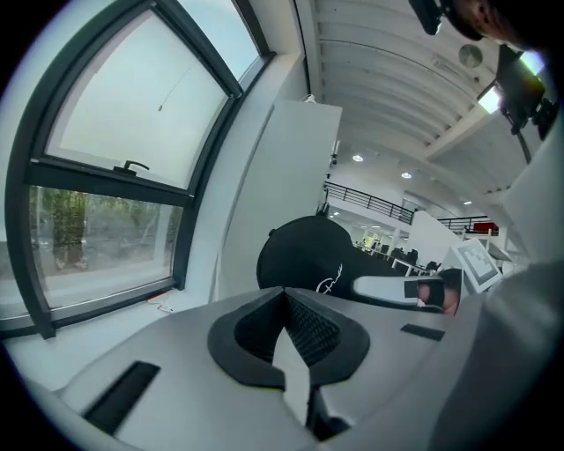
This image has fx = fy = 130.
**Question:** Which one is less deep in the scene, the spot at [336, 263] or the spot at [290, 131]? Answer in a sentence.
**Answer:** Depth-wise, of the spot at [336, 263] and the spot at [290, 131], the nearer is the spot at [336, 263].

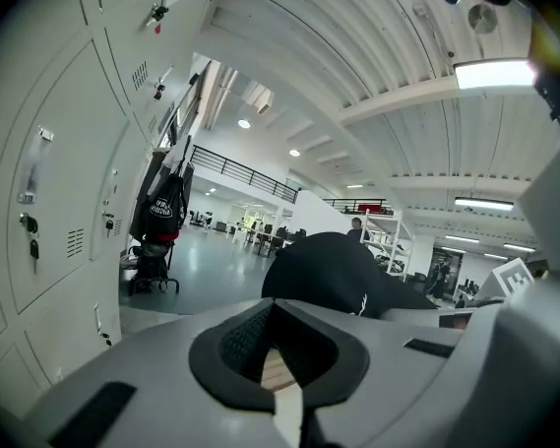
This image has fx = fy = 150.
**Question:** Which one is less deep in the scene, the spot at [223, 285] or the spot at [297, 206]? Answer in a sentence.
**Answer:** Depth-wise, of the spot at [223, 285] and the spot at [297, 206], the nearer is the spot at [223, 285].

